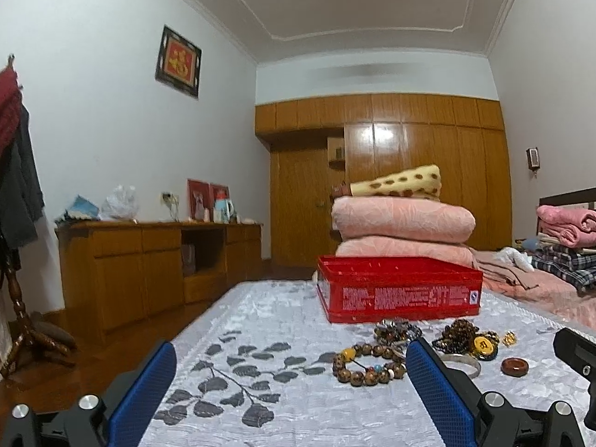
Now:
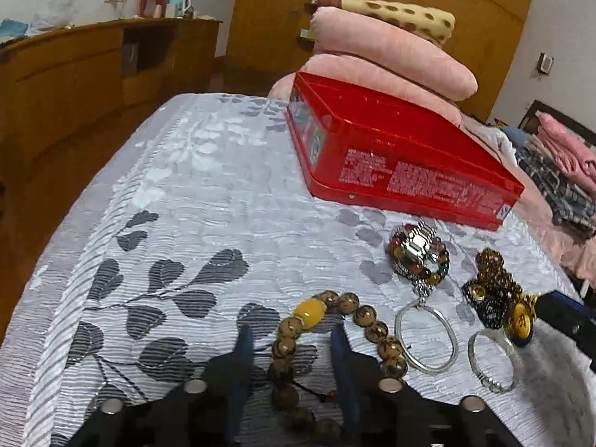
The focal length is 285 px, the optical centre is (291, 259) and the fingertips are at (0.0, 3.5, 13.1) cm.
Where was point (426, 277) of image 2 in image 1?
[397, 339]
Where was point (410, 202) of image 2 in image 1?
[397, 313]
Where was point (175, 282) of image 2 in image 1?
[252, 351]
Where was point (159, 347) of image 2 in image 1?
[244, 367]
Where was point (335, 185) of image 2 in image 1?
[342, 313]
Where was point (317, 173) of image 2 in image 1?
[330, 309]
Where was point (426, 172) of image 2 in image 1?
[396, 289]
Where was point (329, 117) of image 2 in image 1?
[329, 274]
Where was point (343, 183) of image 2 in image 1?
[346, 310]
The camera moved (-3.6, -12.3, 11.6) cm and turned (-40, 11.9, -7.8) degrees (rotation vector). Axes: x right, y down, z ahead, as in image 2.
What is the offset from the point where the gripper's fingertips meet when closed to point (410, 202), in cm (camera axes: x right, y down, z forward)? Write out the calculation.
In image 1: (397, 313)
Lens distortion: too large to triangulate
Depth ~ 23.2 cm
Right of the camera ~ 10.4 cm
Down from the camera ~ -5.0 cm
Offset = (right, down, depth) - fingertips = (10.4, -5.0, 23.2) - (0.0, 3.5, 13.1) = (10.4, -8.5, 10.1) cm
Between the fingers? no
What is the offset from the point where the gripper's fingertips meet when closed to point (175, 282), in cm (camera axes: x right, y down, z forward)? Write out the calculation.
In image 1: (252, 351)
Lens distortion: small
Corrected for the turn = (252, 351) rotated by (40, -11.9, 7.8) degrees = (185, 131)
Parallax in y = 131 - 282 = -151 px
Pixels from centre = 131 - 259 = -128 px
Depth = (focal length * move down - pixels from centre * move ahead) / parallax = (285 * (-12.3) - (-128) * 11.6) / (-151) = (-3505.5 - (-1484.8)) / (-151) = -2020.7 / (-151) = 13.4 cm
Right of the camera ~ -5.8 cm
Down from the camera ~ 1.1 cm
Offset = (right, down, depth) - fingertips = (-5.8, 1.1, 13.4) - (0.0, 3.5, 13.1) = (-5.8, -2.4, 0.3) cm
Between the fingers? no
